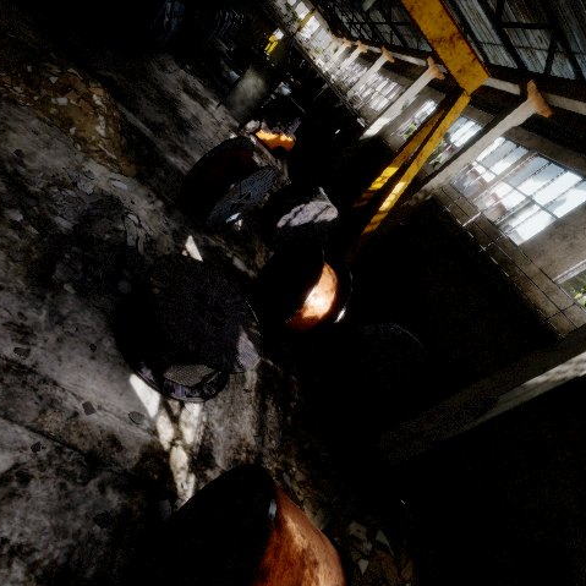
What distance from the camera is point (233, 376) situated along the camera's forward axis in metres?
6.51

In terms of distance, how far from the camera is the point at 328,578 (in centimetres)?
257

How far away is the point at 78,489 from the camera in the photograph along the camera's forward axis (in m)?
3.59

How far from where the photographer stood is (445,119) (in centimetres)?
1160

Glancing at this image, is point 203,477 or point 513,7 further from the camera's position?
point 513,7

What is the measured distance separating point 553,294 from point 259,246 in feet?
26.2

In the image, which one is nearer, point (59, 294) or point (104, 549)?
point (104, 549)

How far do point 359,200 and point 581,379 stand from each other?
906 centimetres

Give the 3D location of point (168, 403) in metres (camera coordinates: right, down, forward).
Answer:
(-1.71, 1.50, 5.10)

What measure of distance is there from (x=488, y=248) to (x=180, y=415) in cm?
1225

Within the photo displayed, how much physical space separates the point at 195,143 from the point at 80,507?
441 inches

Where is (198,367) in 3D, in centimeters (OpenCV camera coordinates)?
(-131, 103, 521)

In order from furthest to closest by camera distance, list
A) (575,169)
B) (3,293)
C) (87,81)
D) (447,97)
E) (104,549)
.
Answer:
(575,169)
(447,97)
(87,81)
(3,293)
(104,549)

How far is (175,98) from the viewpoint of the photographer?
13.8 metres

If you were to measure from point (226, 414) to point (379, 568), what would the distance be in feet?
9.91

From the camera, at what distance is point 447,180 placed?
13110 millimetres

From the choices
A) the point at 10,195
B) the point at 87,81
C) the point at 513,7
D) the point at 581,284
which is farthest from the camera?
the point at 581,284

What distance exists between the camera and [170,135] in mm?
11304

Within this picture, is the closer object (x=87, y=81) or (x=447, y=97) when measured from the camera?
(x=87, y=81)

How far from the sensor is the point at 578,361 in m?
6.57

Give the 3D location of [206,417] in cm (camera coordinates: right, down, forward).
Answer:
(-127, 181, 545)

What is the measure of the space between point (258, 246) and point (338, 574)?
9007mm

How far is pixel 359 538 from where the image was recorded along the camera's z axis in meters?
5.57
